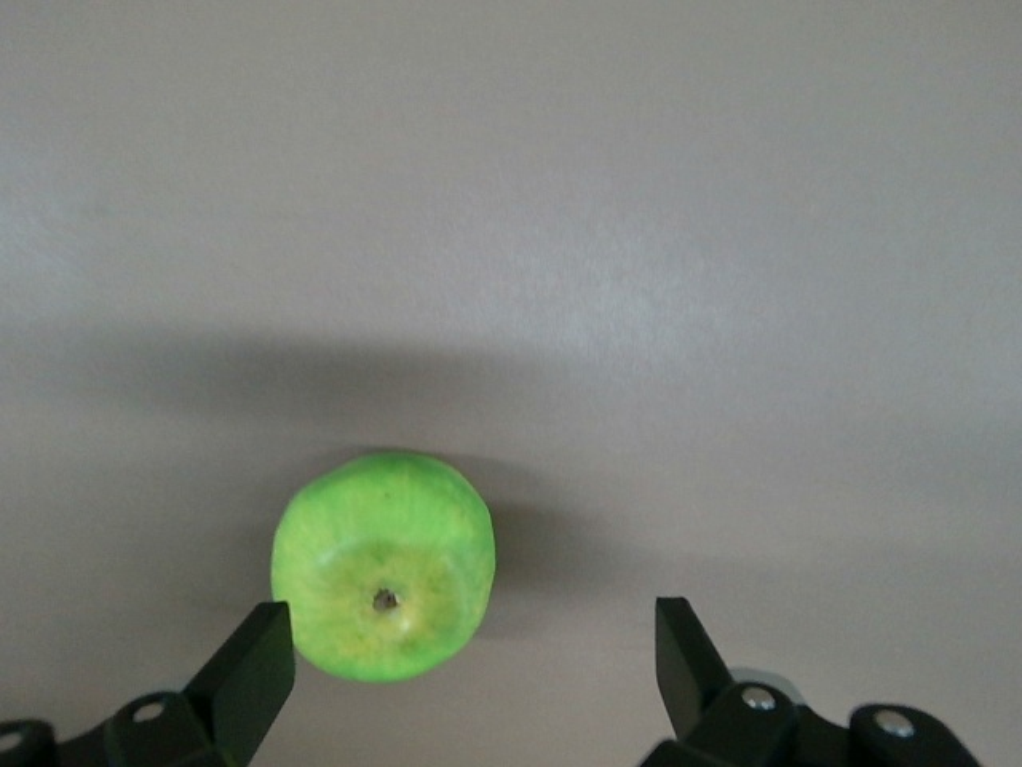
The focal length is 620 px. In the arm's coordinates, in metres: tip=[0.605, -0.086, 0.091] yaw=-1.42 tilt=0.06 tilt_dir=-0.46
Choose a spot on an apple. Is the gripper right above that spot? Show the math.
Apple: at (385, 555)
Spot straight below the gripper: (477, 553)
Gap right in the image ≈ -0.029 m
Gap up in the image ≈ 0.004 m
Image right, in the arm's axes = (cos(yaw), sin(yaw)) = (cos(-1.42), sin(-1.42)) = (0.150, -0.989)
Image up, in the arm's axes = (-sin(yaw), cos(yaw)) = (0.989, 0.150)
Move = gap right * image right + gap up * image up = -0.029 * (0.150, -0.989) + 0.004 * (0.989, 0.150) = (0.000, 0.029) m
New position = tip + move = (0.605, -0.086) + (0.000, 0.029) = (0.605, -0.057) m
Distance to move = sqrt(0.000^2 + 0.029^2) = 0.029 m
Lined up (within 0.02 m)? 0.029 >= 0.02, so no
